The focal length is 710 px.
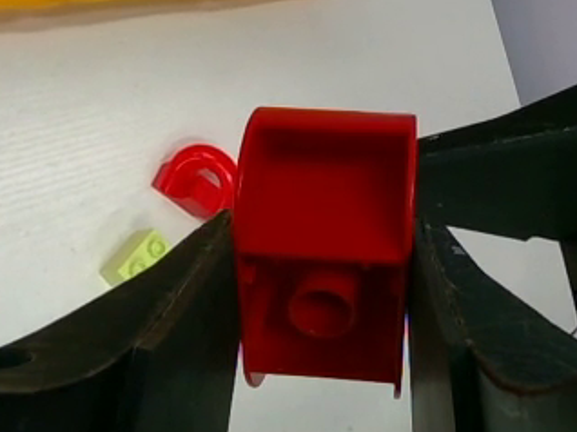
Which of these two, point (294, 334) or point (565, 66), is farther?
point (565, 66)

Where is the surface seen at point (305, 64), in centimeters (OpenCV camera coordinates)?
(1.3, -11.0, 50.7)

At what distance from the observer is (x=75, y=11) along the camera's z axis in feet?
1.267

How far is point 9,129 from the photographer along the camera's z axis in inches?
14.08

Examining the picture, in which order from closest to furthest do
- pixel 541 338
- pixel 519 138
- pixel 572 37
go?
pixel 541 338, pixel 519 138, pixel 572 37

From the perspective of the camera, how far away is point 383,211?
13.1cm

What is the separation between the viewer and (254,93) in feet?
1.548

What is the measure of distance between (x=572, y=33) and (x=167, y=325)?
28.70 inches

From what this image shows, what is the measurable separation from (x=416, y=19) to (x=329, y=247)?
0.525 meters

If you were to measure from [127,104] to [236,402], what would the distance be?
18.6cm

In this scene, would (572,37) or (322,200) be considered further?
(572,37)

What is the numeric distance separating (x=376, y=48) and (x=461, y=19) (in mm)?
149

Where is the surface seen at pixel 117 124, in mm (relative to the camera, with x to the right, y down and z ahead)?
(-94, -51, 398)

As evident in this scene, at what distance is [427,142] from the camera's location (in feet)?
0.528

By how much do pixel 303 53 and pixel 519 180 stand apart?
35.9 centimetres

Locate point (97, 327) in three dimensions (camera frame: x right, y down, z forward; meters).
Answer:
(-0.023, 0.013, 0.089)

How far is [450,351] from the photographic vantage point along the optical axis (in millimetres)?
80

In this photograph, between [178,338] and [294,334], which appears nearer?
[178,338]

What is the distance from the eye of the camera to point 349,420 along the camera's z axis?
502mm

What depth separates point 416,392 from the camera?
4.76 inches

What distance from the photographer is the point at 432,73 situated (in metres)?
0.620

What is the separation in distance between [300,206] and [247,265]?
0.050 feet

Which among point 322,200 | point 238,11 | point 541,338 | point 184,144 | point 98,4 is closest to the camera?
point 541,338
